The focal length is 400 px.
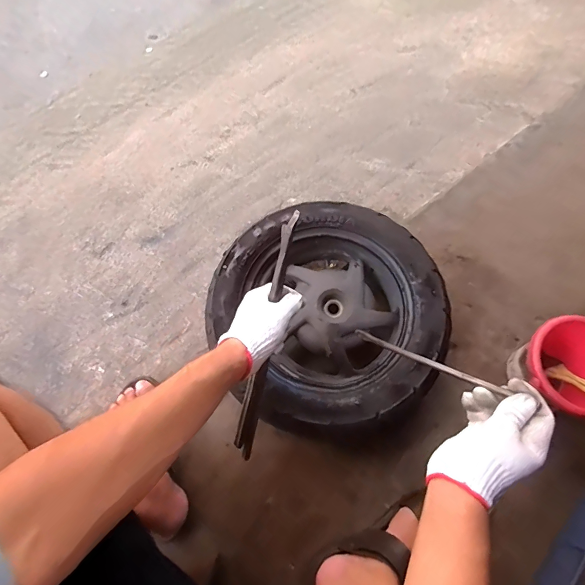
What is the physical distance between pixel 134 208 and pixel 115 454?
29.29 inches

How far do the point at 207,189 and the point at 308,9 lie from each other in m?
0.883

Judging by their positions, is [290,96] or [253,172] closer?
[253,172]

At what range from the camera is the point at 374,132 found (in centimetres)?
99.0

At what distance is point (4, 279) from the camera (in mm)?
890

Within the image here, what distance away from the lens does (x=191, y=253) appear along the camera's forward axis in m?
0.870

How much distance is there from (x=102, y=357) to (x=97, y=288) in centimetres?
16.3

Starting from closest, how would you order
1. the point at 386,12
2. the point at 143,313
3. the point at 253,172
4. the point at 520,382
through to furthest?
1. the point at 520,382
2. the point at 143,313
3. the point at 253,172
4. the point at 386,12

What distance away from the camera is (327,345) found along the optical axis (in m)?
0.652

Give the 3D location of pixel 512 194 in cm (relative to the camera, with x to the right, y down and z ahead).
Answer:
(49.1, -21.9, 88.3)

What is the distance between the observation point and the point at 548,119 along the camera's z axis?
0.959 meters

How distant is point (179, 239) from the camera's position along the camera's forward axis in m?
0.890

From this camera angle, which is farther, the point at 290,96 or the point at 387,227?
the point at 290,96

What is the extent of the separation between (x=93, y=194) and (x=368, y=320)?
769mm

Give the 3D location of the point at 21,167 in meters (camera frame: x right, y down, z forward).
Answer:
(-0.770, -0.355, 1.124)

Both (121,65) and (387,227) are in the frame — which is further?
(121,65)

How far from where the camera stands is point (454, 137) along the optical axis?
966 millimetres

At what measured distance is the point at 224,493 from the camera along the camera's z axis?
680 millimetres

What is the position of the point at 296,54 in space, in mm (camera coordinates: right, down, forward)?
(13, -721, 1199)

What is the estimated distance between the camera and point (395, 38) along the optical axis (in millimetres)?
1169

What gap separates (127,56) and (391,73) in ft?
3.015

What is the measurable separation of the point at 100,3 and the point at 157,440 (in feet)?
5.618

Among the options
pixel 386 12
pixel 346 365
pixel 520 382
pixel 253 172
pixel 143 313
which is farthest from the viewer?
pixel 386 12
